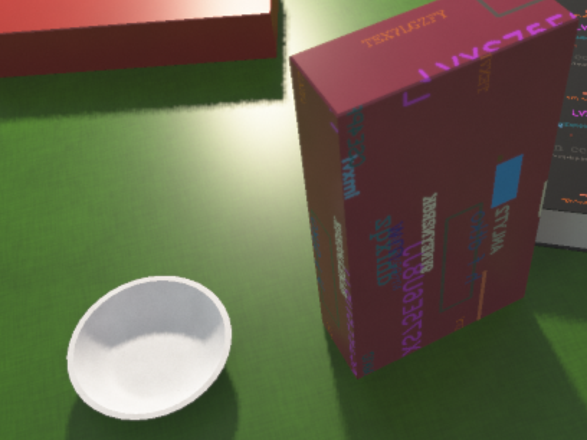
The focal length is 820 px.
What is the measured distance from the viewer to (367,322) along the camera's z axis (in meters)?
0.370

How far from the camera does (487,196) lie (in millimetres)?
342

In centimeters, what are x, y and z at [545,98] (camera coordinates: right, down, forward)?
(9.8, -4.7, 31.4)

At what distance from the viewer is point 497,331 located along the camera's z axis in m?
0.413

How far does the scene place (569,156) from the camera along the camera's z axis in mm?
442

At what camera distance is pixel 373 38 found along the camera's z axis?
0.293m

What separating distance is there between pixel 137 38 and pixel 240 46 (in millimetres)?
71

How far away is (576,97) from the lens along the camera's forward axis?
1.546 ft

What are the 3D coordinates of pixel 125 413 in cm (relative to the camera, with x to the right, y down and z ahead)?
(-7.8, 9.0, 38.3)

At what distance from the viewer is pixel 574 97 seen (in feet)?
1.546

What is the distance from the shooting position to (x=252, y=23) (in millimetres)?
548

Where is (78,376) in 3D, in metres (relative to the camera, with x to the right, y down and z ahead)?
(-0.105, 0.076, 0.401)

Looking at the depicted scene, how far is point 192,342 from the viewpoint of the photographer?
1.384 feet
